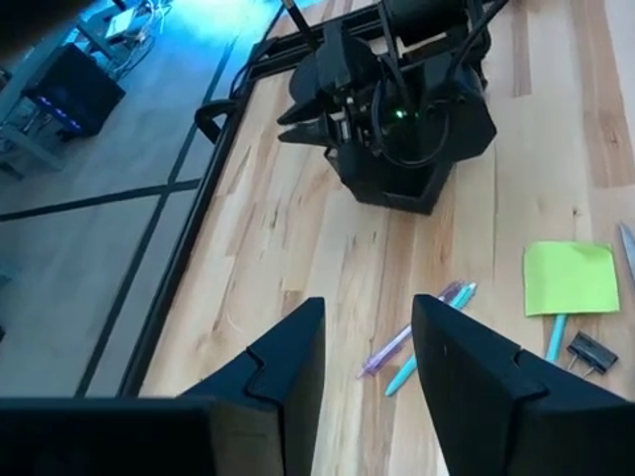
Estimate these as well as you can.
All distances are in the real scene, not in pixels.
### distance from pixel [390, 320] to pixel [470, 358]?
39.5 cm

### what is distance of pixel [197, 292] to the camera
62.1 cm

### What's the camera depth reading for pixel [445, 410]?
8.3 cm

### Give the depth of pixel [527, 37] relative to the camera.
57.2 cm

### What distance separates pixel [172, 347] from the camera?
58.9 cm

### Does pixel [159, 214] lie farther from the camera than pixel [470, 358]? Reply YES or NO.
YES

### How far is pixel [172, 347] to pixel [159, 214]?
189.5 cm

### I'd like the distance from the camera to pixel [390, 320].
45.6 cm

